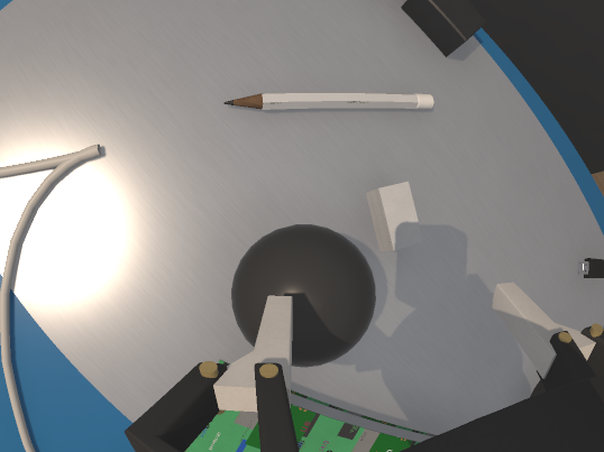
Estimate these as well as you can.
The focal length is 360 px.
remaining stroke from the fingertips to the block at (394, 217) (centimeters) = 8
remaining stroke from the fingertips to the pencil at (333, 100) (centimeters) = 11
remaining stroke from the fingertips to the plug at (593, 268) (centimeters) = 12
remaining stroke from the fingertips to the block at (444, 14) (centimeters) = 15
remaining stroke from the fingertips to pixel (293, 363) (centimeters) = 1
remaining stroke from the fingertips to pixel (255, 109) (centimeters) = 11
